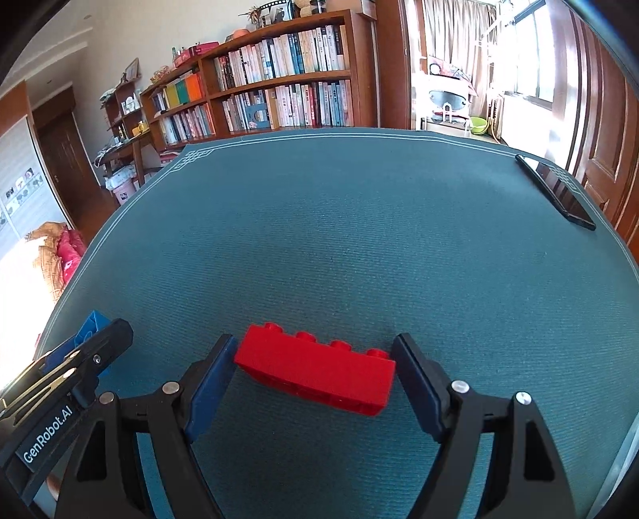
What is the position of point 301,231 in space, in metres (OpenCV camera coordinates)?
(-0.010, -0.031, 0.184)

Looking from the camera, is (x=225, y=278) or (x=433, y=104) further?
(x=433, y=104)

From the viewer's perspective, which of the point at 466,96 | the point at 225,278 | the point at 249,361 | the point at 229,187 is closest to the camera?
the point at 249,361

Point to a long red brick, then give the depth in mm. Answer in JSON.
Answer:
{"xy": [316, 369], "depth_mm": 85}

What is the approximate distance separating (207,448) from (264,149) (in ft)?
1.16

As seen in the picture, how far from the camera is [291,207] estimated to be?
0.680 feet

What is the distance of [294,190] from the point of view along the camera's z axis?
226 mm

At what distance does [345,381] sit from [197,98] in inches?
62.93

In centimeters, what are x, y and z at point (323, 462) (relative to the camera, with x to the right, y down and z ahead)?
(0.4, 8.2, 8.4)

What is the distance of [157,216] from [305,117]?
0.92 meters

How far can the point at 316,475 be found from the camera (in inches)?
3.15

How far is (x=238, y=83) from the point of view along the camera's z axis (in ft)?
2.94

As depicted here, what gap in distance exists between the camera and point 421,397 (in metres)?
0.07

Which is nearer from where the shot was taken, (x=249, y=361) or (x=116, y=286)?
(x=249, y=361)

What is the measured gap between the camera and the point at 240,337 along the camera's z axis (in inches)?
5.15

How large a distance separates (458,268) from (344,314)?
8.3 cm

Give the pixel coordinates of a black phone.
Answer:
(553, 192)

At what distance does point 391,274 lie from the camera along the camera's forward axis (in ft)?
0.48

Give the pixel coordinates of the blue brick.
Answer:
(90,331)

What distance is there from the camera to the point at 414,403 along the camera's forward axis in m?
0.08
